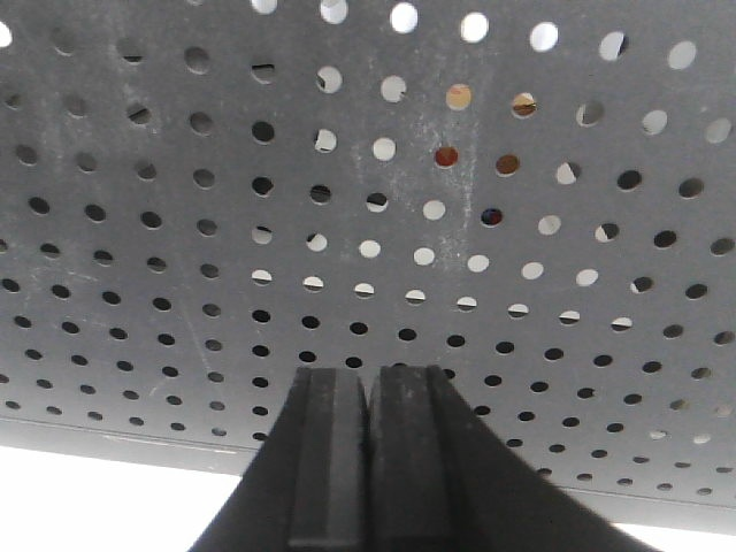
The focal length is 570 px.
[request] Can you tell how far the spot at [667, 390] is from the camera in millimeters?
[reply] 187 mm
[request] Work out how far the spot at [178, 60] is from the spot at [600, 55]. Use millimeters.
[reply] 97 mm
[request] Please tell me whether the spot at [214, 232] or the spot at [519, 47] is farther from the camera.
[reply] the spot at [214, 232]
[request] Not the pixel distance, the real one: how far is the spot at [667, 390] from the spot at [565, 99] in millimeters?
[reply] 109 mm
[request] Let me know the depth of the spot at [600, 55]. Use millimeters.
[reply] 128 mm
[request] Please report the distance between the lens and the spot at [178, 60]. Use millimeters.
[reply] 135 mm
